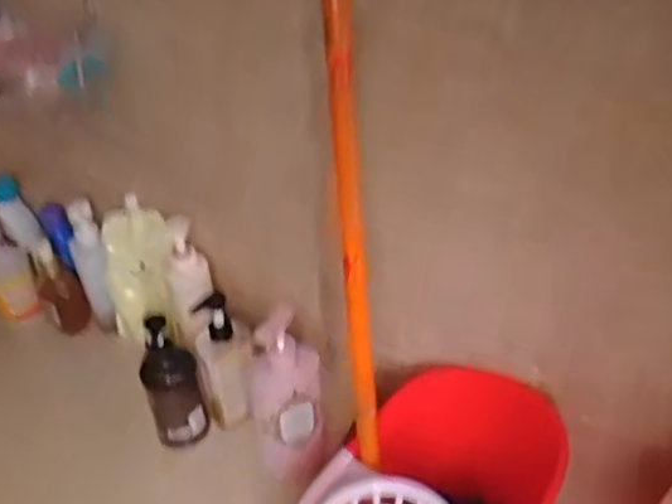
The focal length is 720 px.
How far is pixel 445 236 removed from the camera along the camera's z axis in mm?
799

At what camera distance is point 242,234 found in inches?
41.59

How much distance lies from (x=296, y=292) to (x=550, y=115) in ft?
1.644

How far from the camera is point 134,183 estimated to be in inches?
42.02

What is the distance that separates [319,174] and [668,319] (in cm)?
44.5

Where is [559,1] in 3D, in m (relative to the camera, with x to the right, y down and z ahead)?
(0.215, -0.241, 0.691)

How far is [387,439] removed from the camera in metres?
0.963

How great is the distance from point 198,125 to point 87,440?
0.501 m

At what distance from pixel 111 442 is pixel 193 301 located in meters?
0.248

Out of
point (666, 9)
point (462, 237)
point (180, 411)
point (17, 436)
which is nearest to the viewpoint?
point (666, 9)

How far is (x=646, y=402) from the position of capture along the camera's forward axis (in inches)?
33.23

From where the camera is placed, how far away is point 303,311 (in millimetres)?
1088

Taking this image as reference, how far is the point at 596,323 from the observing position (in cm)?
80.4

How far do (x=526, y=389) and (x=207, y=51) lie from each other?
1.898 ft

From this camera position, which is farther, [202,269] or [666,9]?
[202,269]

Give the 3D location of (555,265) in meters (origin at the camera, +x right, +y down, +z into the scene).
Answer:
(0.237, 0.014, 0.776)

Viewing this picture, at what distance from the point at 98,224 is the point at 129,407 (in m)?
0.281

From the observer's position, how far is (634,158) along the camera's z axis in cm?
68.0

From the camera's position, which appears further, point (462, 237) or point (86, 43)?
point (86, 43)

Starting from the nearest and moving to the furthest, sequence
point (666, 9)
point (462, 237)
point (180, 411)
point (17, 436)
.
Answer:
point (666, 9) → point (462, 237) → point (180, 411) → point (17, 436)

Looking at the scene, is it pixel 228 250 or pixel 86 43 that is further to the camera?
pixel 228 250

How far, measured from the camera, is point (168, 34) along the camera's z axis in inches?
34.85

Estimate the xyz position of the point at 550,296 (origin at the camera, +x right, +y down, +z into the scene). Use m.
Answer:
(0.240, 0.050, 0.805)
